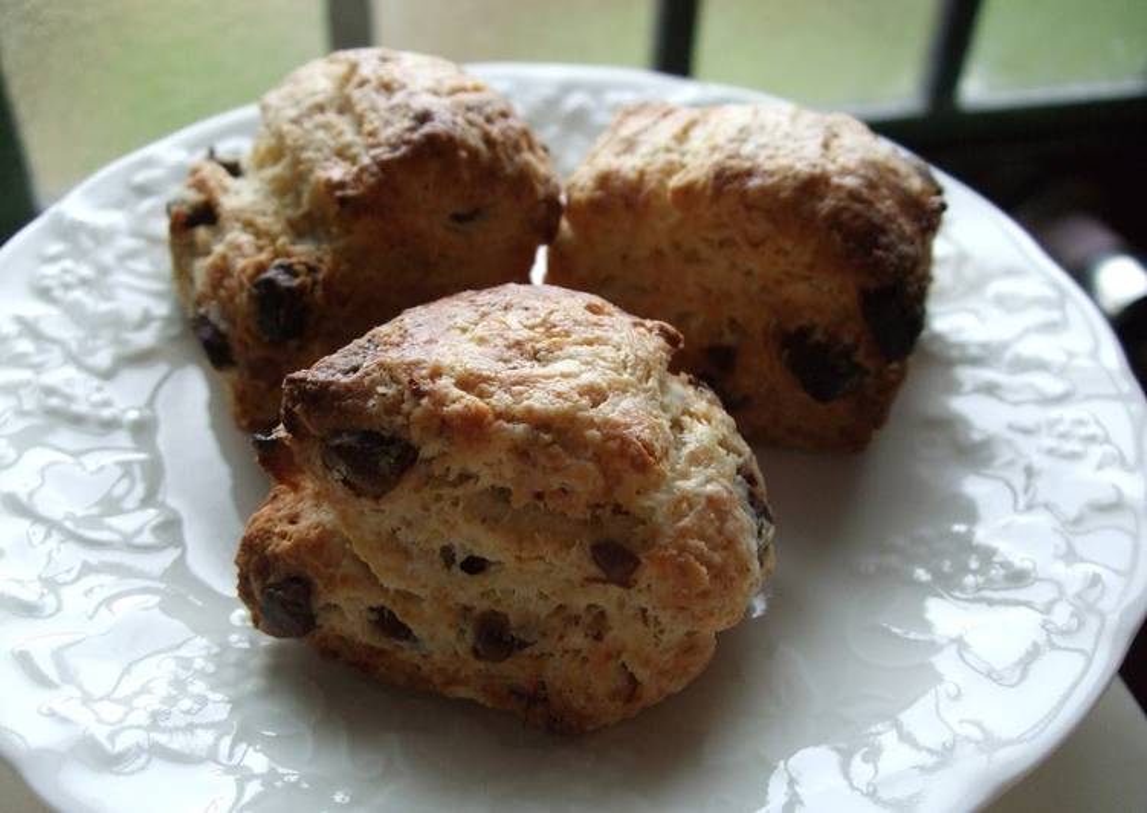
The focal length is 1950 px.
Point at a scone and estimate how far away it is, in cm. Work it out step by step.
Location: (509, 506)
Opposite edges: (275, 488), (770, 534)
Size in the image = sqrt((770 - 275)^2 + (534 - 488)^2) = 497 px
Physical size ≈ 6.3 cm
Depth = focal length * physical size / size in the image = 1950 * 6.3 / 497 = 24.7 cm
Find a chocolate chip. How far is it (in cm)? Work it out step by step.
Location: (367, 460)
Opposite edges: (323, 454), (411, 465)
Size in the image = sqrt((411 - 323)^2 + (465 - 454)^2) = 89 px
Physical size ≈ 1.1 cm
Depth = focal length * physical size / size in the image = 1950 * 1.1 / 89 = 24.1 cm
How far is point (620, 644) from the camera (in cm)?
24.7
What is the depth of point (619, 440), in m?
0.24
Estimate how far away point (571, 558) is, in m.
0.24
